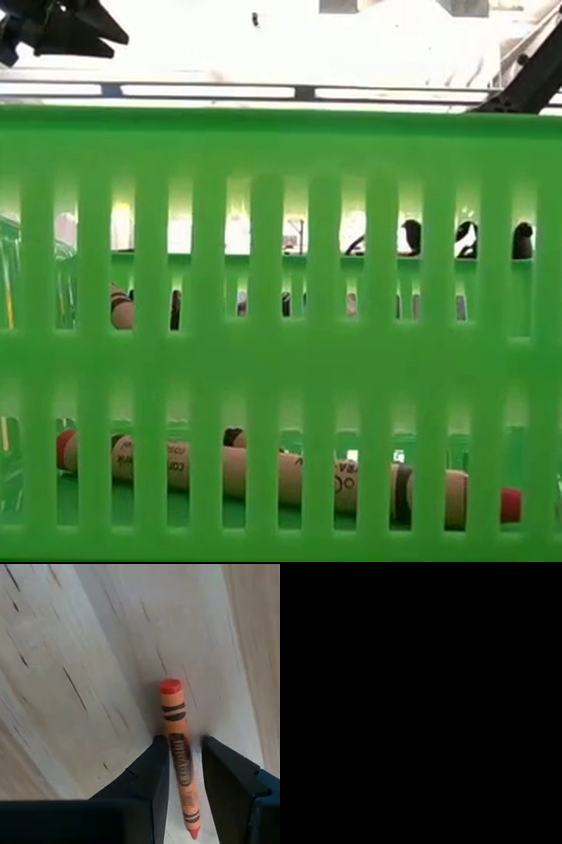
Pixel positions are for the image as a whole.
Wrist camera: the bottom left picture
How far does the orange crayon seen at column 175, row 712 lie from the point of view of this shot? 9.5 cm
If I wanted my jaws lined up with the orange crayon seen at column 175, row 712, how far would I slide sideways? Left by 0.7 cm
